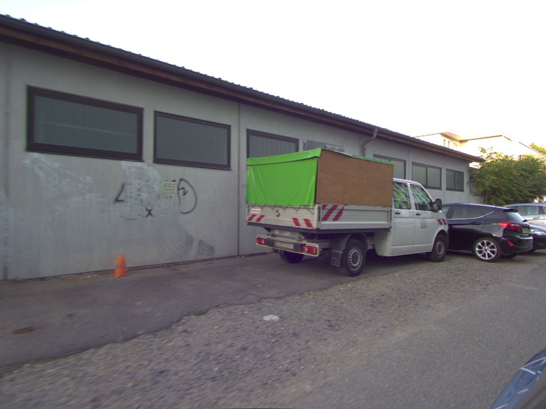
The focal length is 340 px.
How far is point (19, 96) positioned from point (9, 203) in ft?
5.33

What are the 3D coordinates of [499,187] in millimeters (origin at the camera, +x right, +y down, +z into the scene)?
(12706, -943, 19587)

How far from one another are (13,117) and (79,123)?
0.94m

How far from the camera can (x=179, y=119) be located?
711 cm

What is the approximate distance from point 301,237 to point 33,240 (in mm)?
4436

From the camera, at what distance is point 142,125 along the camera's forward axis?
6.55 metres

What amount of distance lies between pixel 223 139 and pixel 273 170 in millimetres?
2048

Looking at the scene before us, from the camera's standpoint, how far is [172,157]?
7.00 m

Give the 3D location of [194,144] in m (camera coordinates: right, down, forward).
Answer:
(-1.72, -1.27, 7.36)

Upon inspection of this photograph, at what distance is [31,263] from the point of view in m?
5.29

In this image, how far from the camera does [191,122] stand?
286 inches

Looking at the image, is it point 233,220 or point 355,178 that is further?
point 233,220

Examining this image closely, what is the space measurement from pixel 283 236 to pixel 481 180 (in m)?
16.8

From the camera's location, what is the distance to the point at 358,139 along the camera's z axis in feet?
37.9

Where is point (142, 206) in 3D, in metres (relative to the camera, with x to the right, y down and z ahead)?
(-2.56, 0.04, 6.51)

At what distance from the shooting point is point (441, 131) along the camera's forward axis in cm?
4520

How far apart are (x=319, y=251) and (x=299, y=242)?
150 cm

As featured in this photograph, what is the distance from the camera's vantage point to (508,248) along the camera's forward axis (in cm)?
846

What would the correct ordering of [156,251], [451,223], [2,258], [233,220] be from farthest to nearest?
1. [451,223]
2. [233,220]
3. [156,251]
4. [2,258]

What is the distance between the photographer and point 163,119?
270 inches

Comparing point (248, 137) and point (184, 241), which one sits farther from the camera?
point (248, 137)

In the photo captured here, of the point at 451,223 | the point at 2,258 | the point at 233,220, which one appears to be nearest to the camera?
the point at 2,258

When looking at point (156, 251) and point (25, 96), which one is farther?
point (156, 251)
